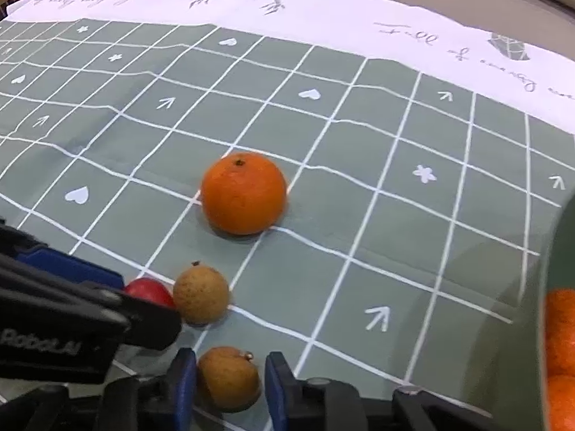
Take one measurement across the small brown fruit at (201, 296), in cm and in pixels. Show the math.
Actual span ≈ 2.6 cm
Endpoints: (182, 273), (220, 318)
Span in the image = √((220 - 182)² + (318 - 273)²) = 59 px
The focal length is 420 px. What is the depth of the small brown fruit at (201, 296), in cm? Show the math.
Distance = focal length · actual span / span in the image = 420 · 2.6 / 59 = 18.5 cm
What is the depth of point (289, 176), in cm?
24.3
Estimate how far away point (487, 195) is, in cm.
22.2
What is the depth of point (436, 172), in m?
0.235
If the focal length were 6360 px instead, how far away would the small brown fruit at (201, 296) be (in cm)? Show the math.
Distance = focal length · actual span / span in the image = 6360 · 2.6 / 59 = 280.3 cm
